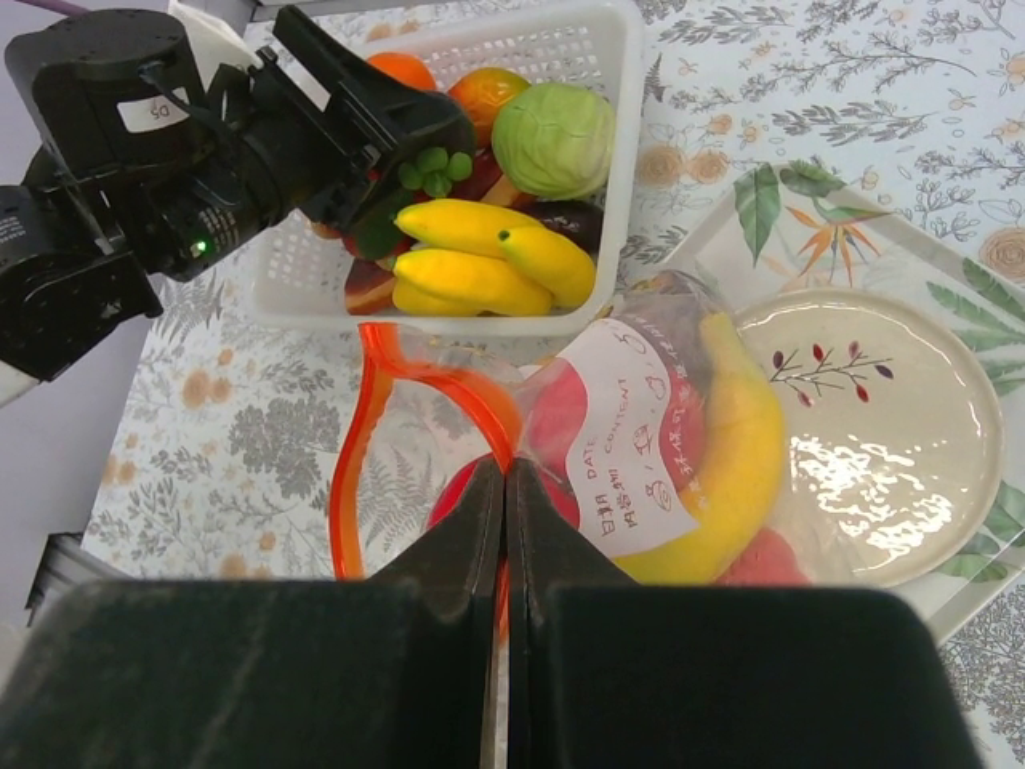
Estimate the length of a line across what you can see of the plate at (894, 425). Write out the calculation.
Actual size ≈ 19.4 cm
Opposite edges: (850, 290), (917, 576)
Apparent size = √((917 − 850)² + (576 − 290)²) = 294 px
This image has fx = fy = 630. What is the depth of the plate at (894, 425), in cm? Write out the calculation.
Distance = focal length × actual size / apparent size = 630 × 19.4 / 294 = 41.6 cm
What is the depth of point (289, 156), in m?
0.351
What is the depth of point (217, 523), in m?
0.673
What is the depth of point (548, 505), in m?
0.111
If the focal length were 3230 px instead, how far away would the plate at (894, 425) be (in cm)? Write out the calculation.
Distance = focal length × actual size / apparent size = 3230 × 19.4 / 294 = 213.1 cm
